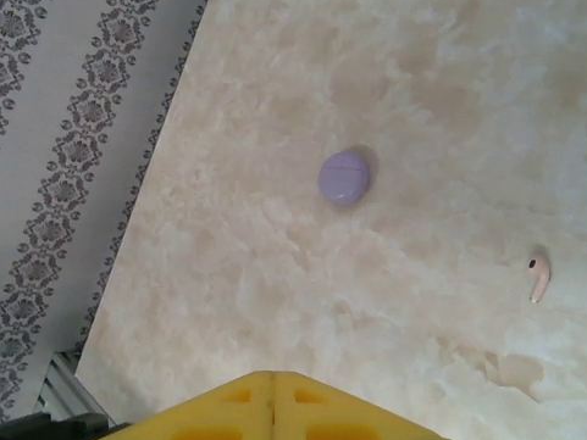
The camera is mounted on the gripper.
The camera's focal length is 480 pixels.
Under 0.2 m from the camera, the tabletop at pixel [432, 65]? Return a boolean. False
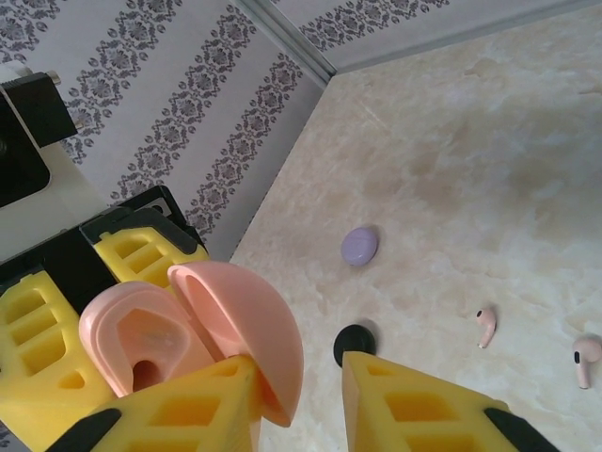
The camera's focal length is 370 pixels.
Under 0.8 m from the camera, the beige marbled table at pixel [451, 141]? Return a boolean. True
